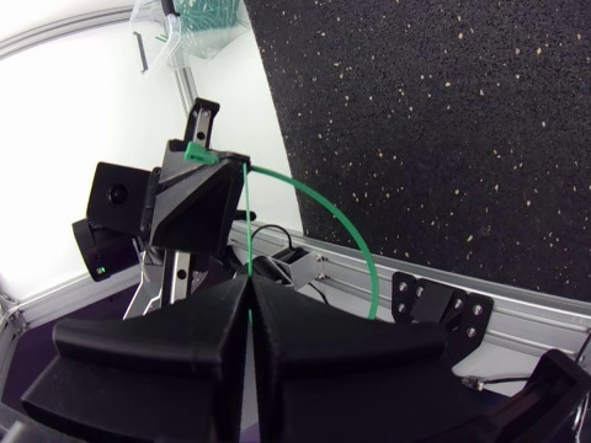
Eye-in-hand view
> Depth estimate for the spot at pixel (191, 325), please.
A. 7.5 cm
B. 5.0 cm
B. 5.0 cm
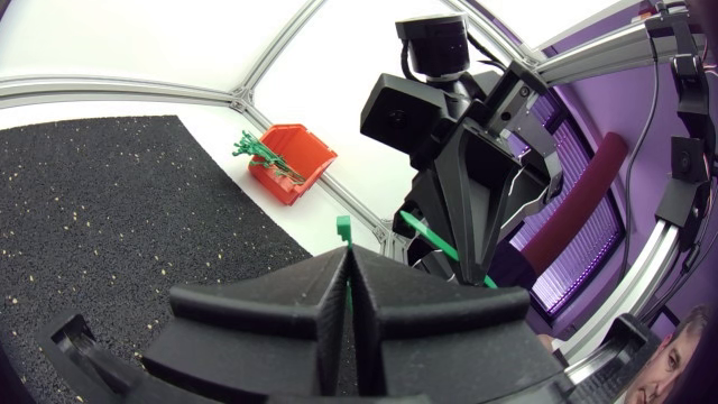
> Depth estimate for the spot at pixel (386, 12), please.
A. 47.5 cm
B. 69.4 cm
B. 69.4 cm
